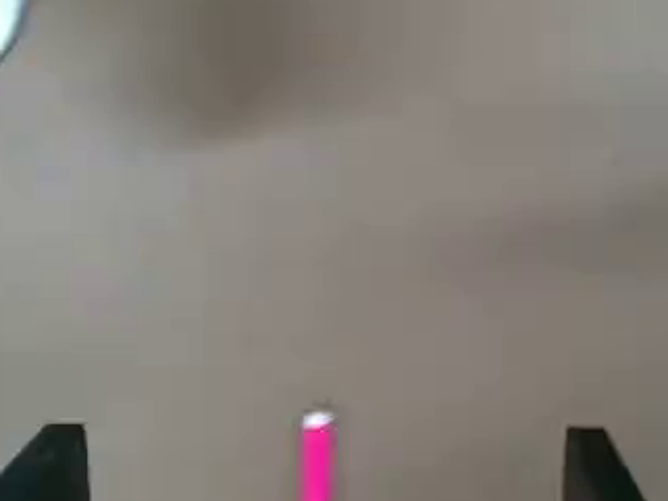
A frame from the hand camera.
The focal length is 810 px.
Prompt: Measure the straight-line distance from the surface at (252, 117) to the surface at (596, 235).
[1] 33.9 cm [2] 22.4 cm
Response: [2] 22.4 cm

Prompt: Measure the straight-line distance from the surface at (658, 298) to the surface at (587, 1).
[1] 11.7 cm [2] 7.2 cm [3] 18.9 cm
Response: [3] 18.9 cm

Prompt: Measure the straight-line distance from the surface at (11, 186) to the surface at (273, 32).
[1] 11.9 cm [2] 18.8 cm [3] 7.5 cm
Response: [2] 18.8 cm

